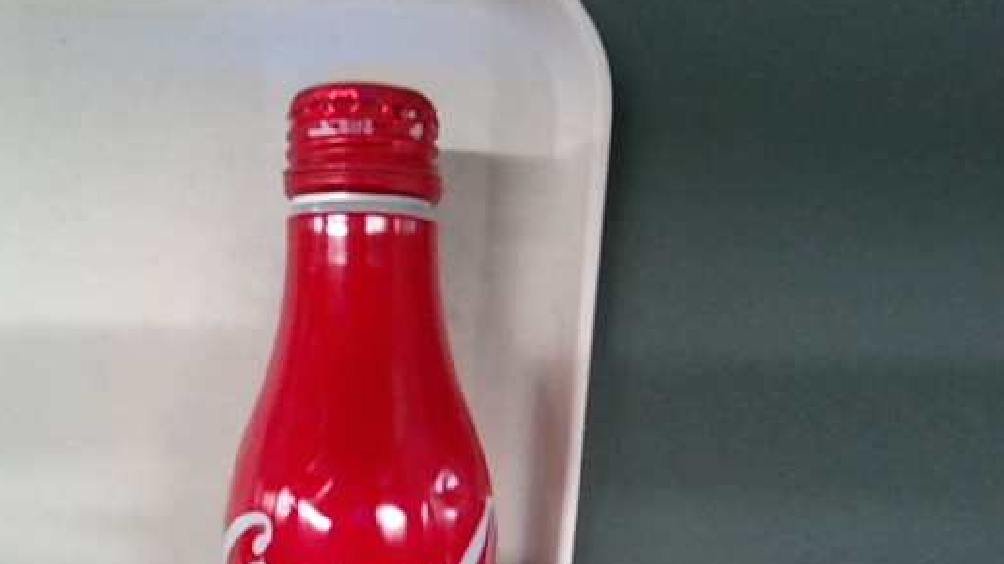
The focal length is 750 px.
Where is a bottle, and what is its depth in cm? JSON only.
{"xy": [359, 537], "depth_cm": 12.0}
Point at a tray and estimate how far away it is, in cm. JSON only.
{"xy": [28, 121], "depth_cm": 17.5}
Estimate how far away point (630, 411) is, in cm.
17.7
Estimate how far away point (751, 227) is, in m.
0.170
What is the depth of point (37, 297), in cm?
18.0
